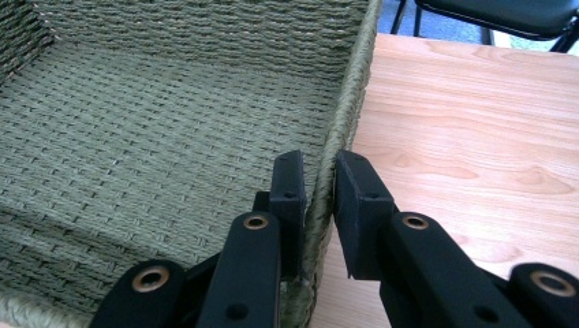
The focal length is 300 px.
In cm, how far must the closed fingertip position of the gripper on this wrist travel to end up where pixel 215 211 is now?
13.1

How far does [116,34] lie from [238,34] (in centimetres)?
15.1

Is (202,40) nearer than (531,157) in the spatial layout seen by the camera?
No

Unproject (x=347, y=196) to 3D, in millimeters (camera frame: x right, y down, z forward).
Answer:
(17, 9, 85)

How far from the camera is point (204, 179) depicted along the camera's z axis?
0.239m

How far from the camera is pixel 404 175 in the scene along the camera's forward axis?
23.3 centimetres

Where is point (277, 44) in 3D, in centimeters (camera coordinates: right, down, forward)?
(-1.1, -11.4, 28.2)

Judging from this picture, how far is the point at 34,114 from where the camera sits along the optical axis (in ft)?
0.955

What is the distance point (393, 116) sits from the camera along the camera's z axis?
10.64 inches

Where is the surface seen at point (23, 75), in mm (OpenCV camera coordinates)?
(-292, -97, 325)

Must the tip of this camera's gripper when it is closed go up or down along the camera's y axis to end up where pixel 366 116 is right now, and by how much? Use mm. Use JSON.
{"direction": "up", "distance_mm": 49}

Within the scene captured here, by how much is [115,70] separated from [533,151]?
16.31 inches

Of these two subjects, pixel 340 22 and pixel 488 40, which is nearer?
pixel 340 22

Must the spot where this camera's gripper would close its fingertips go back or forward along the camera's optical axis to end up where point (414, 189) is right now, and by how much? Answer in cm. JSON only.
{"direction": "forward", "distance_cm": 11.4}

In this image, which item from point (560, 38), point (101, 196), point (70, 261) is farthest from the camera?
point (560, 38)

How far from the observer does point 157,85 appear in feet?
1.009

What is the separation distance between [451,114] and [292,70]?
15.5 cm

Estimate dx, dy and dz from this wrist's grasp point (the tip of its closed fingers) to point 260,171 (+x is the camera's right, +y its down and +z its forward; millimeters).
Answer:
(-32, 0, 127)

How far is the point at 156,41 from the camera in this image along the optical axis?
1.048ft

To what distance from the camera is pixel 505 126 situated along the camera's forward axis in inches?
10.31

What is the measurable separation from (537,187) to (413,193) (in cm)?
9.6

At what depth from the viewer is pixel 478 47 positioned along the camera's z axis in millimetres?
334

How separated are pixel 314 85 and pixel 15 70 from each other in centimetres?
33.0

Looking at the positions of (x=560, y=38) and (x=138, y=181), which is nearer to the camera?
(x=138, y=181)

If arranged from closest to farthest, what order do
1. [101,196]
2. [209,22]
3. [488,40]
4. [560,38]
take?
1. [101,196]
2. [209,22]
3. [560,38]
4. [488,40]

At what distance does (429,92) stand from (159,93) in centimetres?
27.0

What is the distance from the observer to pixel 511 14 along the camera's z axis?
2.311ft
